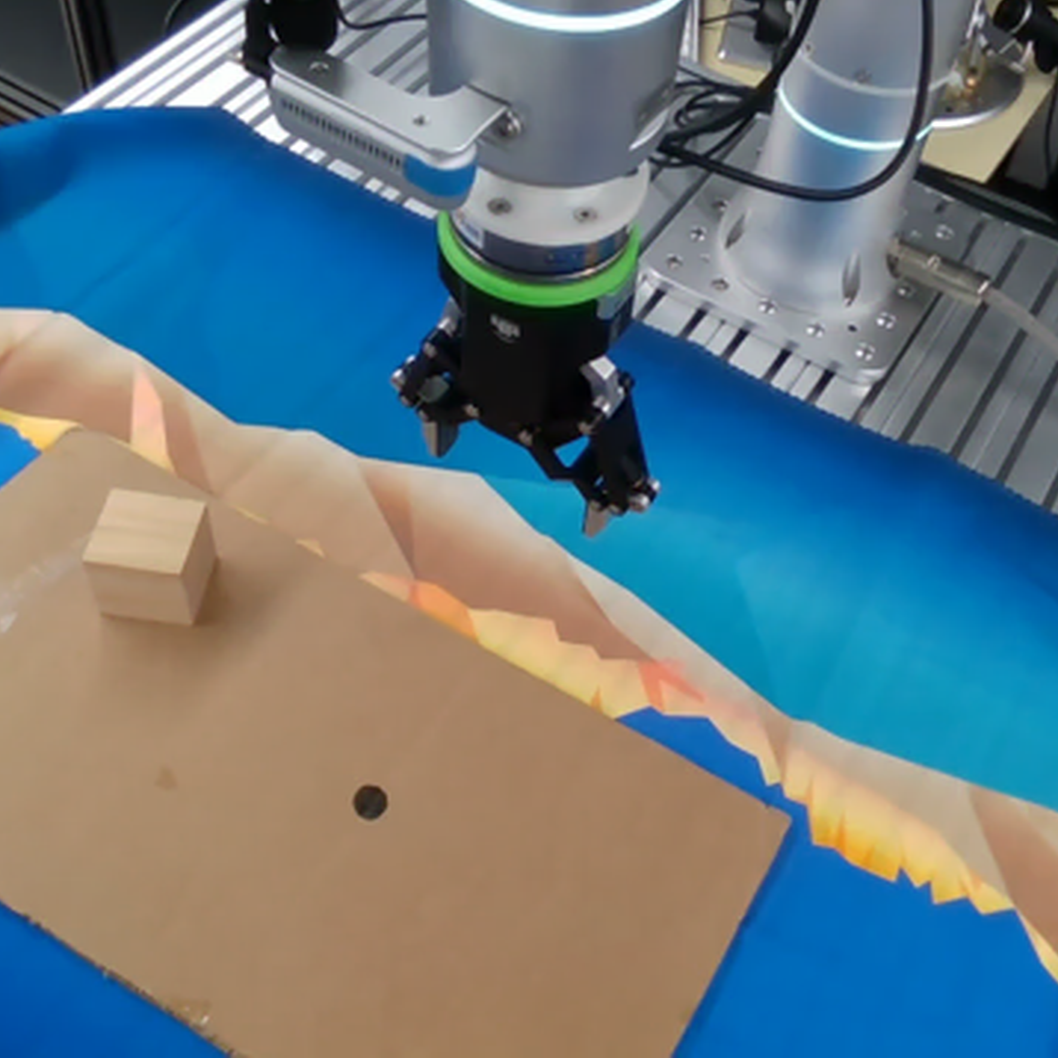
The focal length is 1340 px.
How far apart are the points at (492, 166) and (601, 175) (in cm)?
4.3
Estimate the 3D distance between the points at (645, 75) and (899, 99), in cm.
54.5
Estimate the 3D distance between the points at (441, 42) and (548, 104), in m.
0.048
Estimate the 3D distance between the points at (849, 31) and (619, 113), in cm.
51.7
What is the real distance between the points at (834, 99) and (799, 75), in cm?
3.8
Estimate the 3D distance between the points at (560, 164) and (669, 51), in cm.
5.8
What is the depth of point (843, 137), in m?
1.015
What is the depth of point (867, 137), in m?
1.011
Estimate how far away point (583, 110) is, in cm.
49.7
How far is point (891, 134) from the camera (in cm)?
101.0
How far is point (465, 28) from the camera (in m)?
0.485
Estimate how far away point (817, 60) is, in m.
0.987
